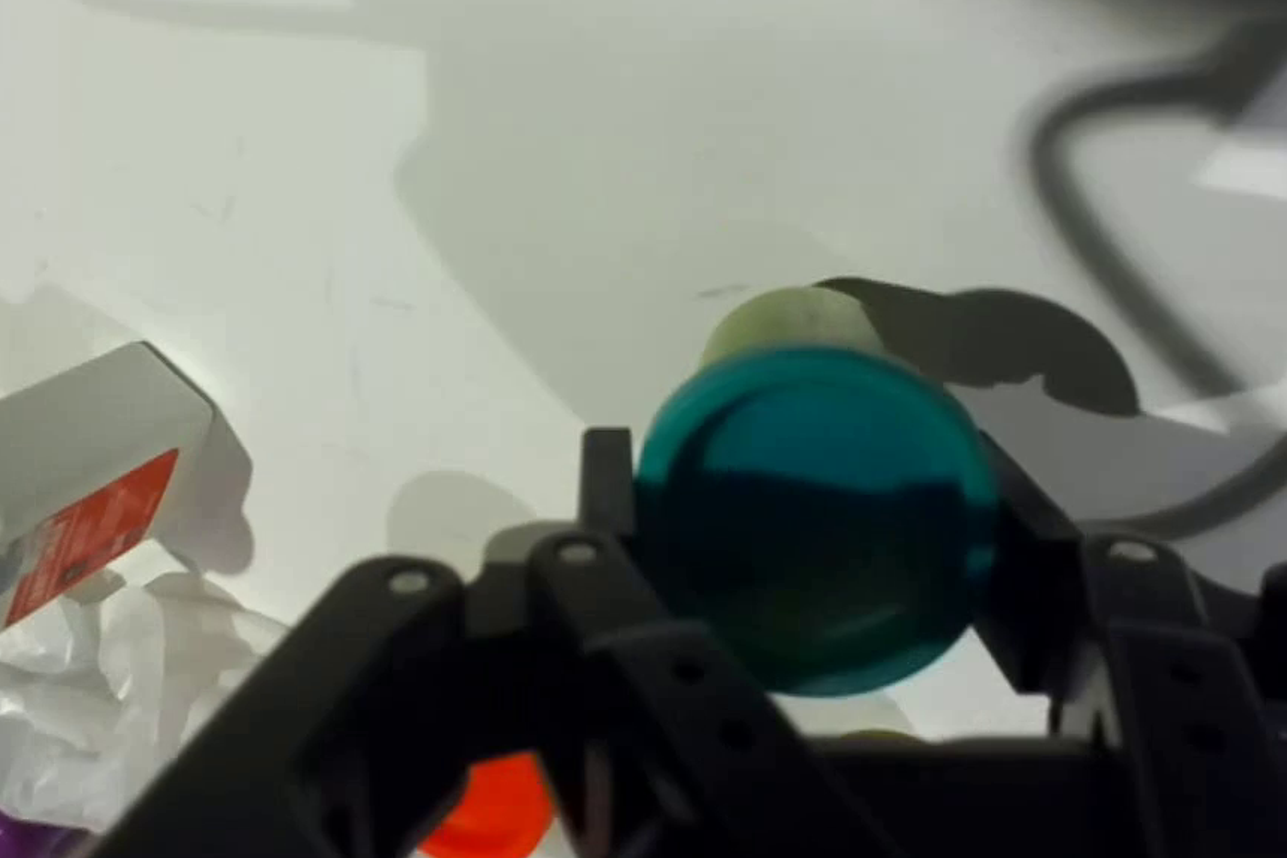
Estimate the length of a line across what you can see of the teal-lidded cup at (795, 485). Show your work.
True span ≈ 5.0 cm
Edge pixels: (690, 380), (952, 642)
Span in pixels = √((952 - 690)² + (642 - 380)²) = 371 px
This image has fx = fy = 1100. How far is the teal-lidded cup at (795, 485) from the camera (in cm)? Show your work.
Depth = focal length · true span / span in pixels = 1100 · 5.0 / 371 = 14.8 cm
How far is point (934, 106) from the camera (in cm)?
18.6
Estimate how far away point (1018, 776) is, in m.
0.093
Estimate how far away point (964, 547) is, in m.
0.144
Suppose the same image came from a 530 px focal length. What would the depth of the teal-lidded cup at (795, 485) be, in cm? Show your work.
Depth = focal length · true span / span in pixels = 530 · 5.0 / 371 = 7.1 cm
